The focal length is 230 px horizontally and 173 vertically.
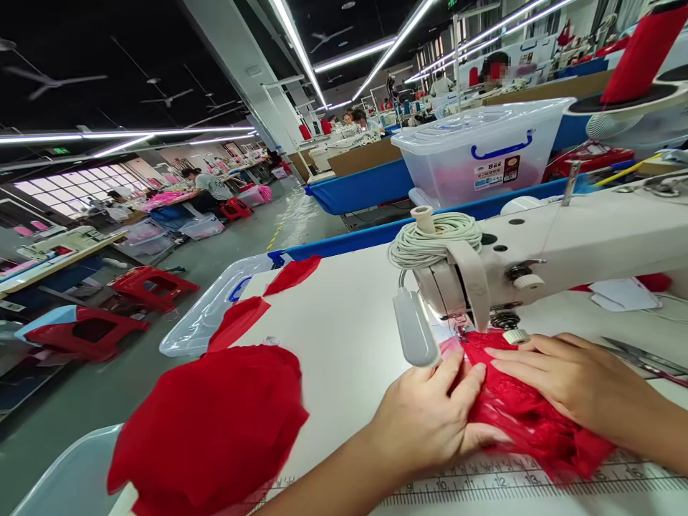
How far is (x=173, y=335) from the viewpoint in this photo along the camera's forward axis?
77.9 centimetres

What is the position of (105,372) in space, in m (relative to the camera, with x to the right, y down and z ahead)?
(-1.952, 1.255, 2.137)

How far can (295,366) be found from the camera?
1.154ft

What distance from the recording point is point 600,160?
1.22m

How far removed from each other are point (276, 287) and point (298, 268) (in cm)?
8.3

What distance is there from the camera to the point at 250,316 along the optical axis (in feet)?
1.72

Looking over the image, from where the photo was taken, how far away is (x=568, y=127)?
1.70 metres

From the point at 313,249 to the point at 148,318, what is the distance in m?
2.77

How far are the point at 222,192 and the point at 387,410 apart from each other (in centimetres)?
564.8

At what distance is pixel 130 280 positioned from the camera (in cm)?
257.6

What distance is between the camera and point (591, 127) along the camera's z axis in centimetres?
105.7

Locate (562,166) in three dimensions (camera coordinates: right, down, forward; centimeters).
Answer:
(153.3, -86.2, 143.1)

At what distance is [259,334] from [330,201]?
53.29 inches

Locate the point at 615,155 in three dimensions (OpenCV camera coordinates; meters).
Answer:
(1.669, -0.842, 1.215)

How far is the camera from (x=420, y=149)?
0.64 meters

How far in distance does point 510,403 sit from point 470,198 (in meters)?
0.77

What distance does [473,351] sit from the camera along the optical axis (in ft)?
0.93
